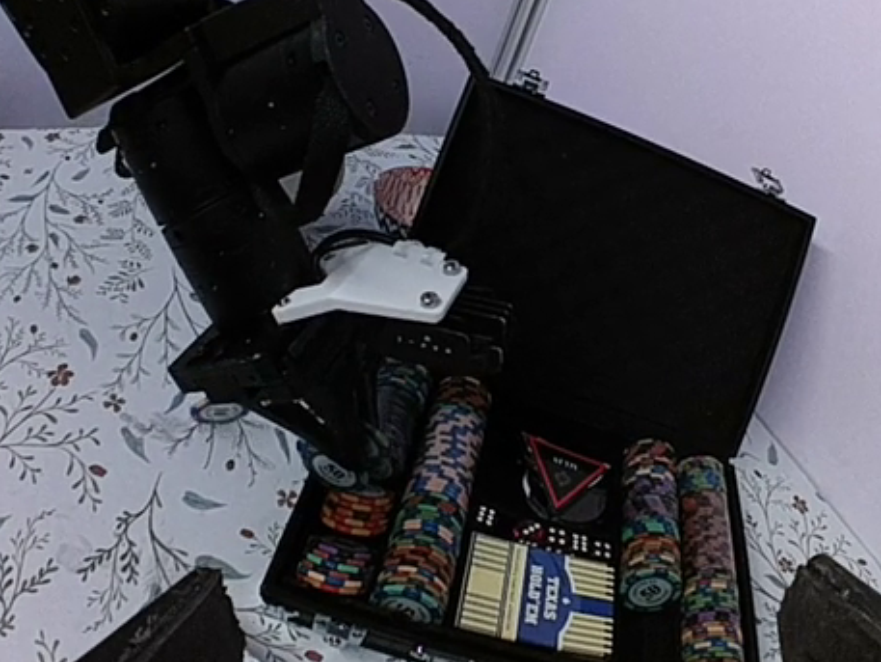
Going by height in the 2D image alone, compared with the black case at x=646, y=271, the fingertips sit lower.
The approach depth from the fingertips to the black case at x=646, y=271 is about 373 millimeters.
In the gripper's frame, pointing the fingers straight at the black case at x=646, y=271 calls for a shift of 107 millimeters right and 118 millimeters down.
